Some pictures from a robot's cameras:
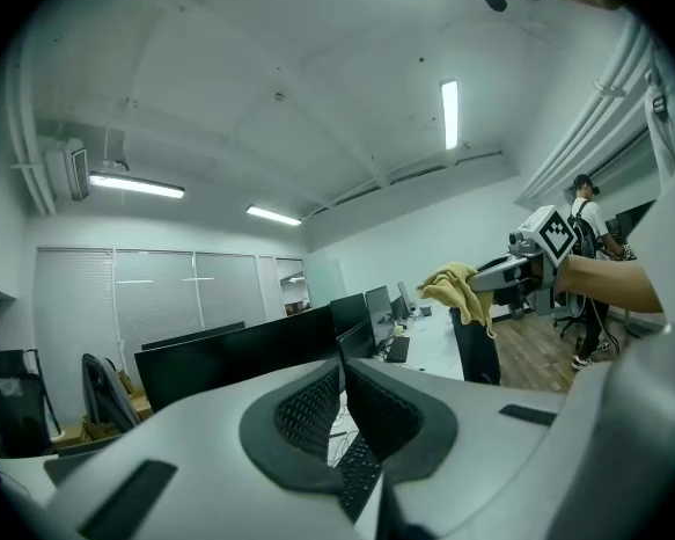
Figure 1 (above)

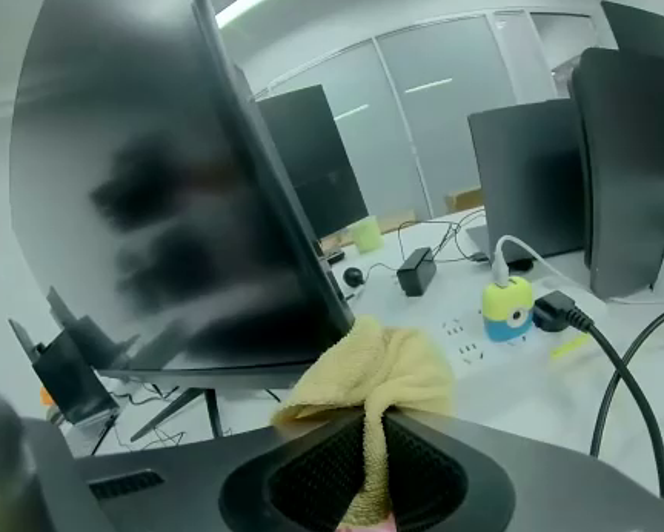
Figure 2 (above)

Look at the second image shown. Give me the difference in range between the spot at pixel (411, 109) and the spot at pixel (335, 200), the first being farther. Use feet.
4.7 feet
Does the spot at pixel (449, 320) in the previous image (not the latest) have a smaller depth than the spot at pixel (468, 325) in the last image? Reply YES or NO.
NO
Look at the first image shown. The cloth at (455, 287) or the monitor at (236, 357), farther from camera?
the monitor
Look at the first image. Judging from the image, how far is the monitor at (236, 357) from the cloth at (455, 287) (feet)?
1.6 feet
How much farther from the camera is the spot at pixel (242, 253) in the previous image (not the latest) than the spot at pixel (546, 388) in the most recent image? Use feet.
9.8 feet
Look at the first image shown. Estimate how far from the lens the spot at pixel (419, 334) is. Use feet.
4.5 feet
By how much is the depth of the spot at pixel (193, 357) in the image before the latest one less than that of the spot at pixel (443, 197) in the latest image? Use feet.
6.5 feet
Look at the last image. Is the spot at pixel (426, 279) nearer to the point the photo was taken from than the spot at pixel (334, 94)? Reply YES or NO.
YES
